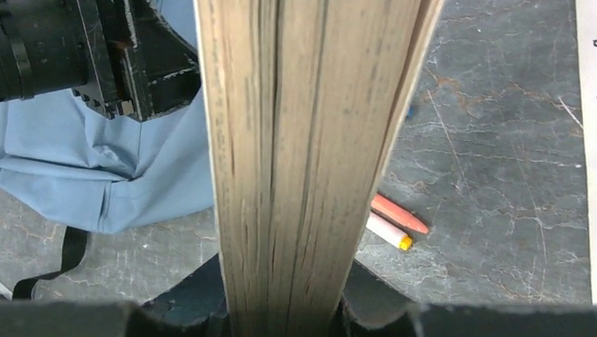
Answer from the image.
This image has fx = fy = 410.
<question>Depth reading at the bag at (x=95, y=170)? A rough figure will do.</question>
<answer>451 millimeters</answer>
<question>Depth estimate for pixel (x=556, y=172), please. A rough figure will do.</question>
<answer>289 millimeters</answer>
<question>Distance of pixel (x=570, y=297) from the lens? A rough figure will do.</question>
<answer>277 millimeters</answer>
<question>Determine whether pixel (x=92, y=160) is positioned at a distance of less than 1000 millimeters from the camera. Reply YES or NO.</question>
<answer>YES</answer>
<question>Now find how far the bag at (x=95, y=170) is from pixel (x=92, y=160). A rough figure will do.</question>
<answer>14 millimeters</answer>
